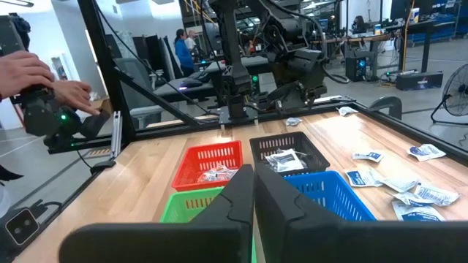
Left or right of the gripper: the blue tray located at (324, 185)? Right
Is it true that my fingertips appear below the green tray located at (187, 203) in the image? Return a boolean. False
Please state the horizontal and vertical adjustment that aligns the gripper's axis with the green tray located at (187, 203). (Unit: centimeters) 7.5 cm left / 15.9 cm down
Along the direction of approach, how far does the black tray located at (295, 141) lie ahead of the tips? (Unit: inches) 13.9 in
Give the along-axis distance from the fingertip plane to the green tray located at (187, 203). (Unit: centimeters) 18.7 cm
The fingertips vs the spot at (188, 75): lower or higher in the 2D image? Lower
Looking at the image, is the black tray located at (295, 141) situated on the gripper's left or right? Right
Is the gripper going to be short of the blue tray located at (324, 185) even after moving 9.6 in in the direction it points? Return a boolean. False
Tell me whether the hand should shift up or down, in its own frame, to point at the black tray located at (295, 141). Down
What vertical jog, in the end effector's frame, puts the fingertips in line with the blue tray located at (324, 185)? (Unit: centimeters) 13.1 cm down
